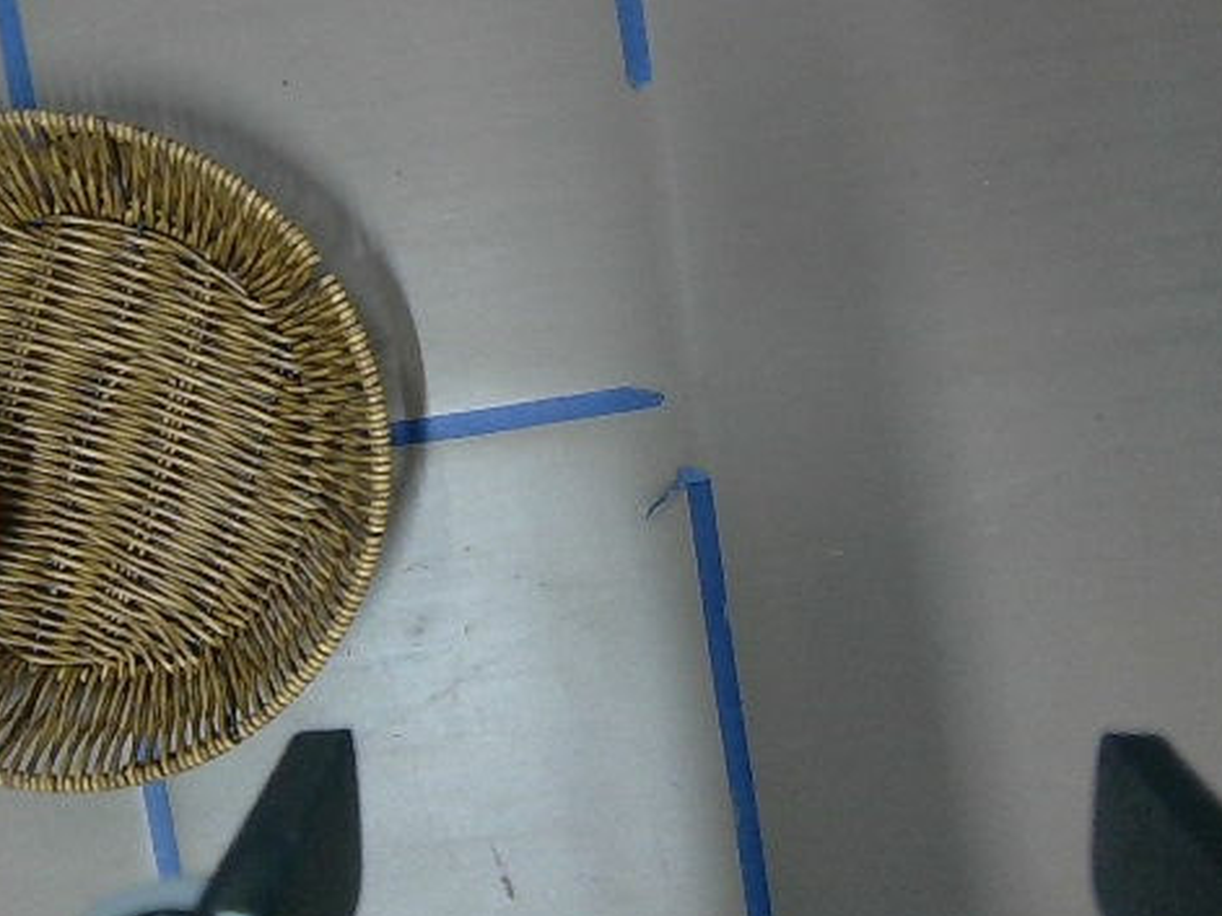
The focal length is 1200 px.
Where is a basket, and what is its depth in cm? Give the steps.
Pixel: (55, 291)
Endpoints: (77, 115), (77, 790)
Apparent span = 790 - 115 = 675 px
True span ~ 25.2 cm
Distance from the camera = focal length * true span / apparent span = 1200 * 25.2 / 675 = 44.8 cm
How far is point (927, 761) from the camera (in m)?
0.483
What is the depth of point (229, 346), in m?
0.464
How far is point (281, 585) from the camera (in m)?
0.468
